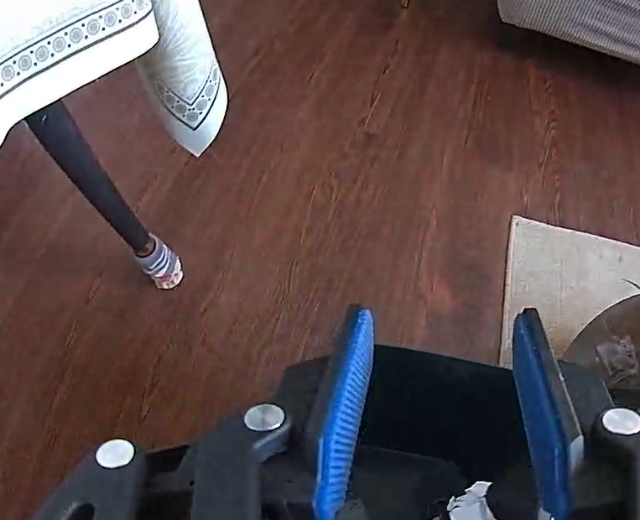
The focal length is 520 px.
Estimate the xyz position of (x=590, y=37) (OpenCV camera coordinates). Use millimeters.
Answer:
(577, -485, 935)

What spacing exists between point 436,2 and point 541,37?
29.8cm

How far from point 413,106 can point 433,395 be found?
67.6cm

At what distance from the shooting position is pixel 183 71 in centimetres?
42.4

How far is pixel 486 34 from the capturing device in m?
1.14

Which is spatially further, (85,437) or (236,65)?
(236,65)

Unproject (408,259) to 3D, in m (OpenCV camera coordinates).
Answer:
(0.135, 0.000, 0.782)

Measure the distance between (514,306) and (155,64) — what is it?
0.59 m

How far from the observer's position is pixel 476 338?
0.71m

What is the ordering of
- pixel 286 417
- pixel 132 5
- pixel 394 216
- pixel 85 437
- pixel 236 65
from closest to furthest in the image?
pixel 286 417, pixel 132 5, pixel 85 437, pixel 394 216, pixel 236 65

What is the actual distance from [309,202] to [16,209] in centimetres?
54.2

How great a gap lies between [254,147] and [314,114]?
0.462ft

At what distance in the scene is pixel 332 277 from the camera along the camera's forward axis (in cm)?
76.4

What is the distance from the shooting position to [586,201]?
852mm

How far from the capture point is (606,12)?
2.825 ft

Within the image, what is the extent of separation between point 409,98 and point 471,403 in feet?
2.32

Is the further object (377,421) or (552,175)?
(552,175)

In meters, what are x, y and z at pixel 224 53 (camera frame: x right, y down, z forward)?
(-0.226, -0.439, 1.056)

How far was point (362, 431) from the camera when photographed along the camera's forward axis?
0.58 metres

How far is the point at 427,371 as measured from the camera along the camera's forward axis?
41.8 centimetres

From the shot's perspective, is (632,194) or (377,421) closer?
(377,421)

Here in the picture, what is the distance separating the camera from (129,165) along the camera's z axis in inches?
34.41

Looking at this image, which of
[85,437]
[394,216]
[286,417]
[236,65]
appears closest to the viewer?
[286,417]
